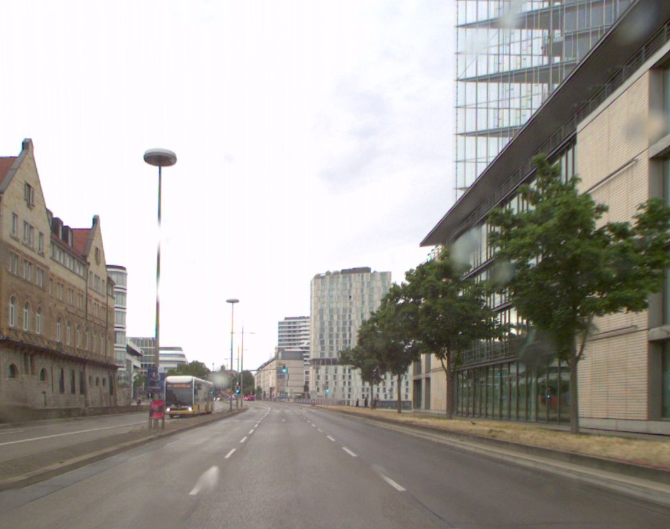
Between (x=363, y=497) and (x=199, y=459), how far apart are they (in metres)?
7.40

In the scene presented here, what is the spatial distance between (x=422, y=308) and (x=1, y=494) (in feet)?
87.2

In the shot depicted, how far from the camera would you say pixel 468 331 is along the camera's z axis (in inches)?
1410

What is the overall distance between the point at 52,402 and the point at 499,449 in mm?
45257

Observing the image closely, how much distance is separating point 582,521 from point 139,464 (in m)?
10.4

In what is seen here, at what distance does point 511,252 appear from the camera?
1973cm

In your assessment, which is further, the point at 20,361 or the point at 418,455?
the point at 20,361

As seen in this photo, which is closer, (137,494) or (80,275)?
(137,494)

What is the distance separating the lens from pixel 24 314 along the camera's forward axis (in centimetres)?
4672

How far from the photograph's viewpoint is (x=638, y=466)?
9891mm

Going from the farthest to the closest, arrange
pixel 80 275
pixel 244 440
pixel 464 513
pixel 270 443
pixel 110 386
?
1. pixel 110 386
2. pixel 80 275
3. pixel 244 440
4. pixel 270 443
5. pixel 464 513

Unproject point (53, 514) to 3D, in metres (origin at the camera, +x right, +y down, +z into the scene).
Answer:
(-3.84, 3.30, 7.52)

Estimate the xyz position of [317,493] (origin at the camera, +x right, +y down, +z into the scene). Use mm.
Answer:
(-293, 3585, 9307)

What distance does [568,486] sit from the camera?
1043 cm

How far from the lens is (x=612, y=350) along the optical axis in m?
28.7

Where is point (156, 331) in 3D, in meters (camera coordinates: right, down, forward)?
(-8.05, 2.93, 26.69)

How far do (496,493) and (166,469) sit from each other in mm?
7259

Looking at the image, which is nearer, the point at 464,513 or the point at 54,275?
the point at 464,513

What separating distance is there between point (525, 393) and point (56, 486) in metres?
38.3

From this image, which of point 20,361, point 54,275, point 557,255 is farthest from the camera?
point 54,275

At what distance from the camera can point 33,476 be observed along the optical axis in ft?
34.4

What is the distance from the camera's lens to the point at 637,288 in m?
19.7

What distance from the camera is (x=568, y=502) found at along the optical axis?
875 cm
